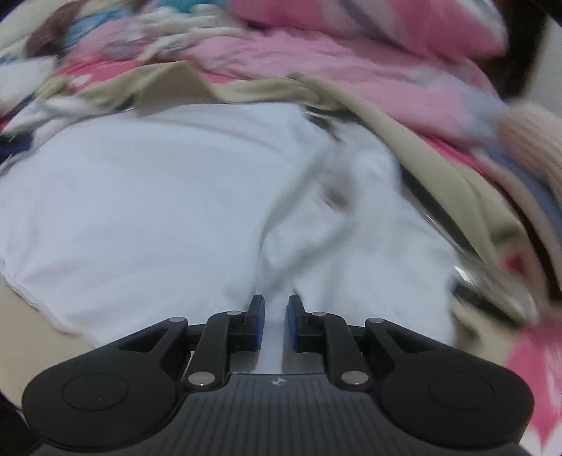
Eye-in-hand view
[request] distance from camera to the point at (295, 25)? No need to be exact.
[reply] about 496 mm
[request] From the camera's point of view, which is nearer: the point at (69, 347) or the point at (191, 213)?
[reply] the point at (69, 347)
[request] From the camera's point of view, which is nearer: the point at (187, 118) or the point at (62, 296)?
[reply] the point at (62, 296)
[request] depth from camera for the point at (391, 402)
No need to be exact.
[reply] about 46 mm
